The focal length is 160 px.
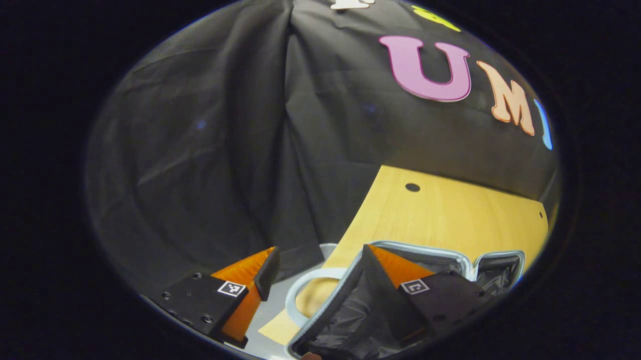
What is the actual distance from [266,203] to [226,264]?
0.385 m

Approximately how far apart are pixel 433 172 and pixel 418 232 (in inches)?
13.51

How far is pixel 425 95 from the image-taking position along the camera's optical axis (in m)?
0.360

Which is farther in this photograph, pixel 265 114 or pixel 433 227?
pixel 265 114

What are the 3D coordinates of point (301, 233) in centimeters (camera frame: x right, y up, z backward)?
(-10.4, -30.0, -81.1)

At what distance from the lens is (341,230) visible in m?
0.941

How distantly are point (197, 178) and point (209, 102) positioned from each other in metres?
0.286

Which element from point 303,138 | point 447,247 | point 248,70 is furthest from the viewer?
point 303,138

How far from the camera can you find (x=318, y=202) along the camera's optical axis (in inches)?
33.93

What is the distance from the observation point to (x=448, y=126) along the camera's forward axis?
383mm

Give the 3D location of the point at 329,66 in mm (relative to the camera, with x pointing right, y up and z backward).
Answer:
(33, 488, -435)

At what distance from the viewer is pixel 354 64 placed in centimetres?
39.8

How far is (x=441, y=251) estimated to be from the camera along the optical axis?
184 mm

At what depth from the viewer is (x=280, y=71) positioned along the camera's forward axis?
469 mm

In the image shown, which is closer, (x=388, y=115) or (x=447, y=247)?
(x=447, y=247)

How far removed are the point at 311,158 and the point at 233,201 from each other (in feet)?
1.272

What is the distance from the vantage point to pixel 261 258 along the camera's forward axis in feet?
0.376

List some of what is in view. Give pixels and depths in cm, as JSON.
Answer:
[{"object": "pale blue suitcase", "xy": [430, 252], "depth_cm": 19.3}, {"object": "wooden table", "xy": [450, 215], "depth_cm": 34.1}]
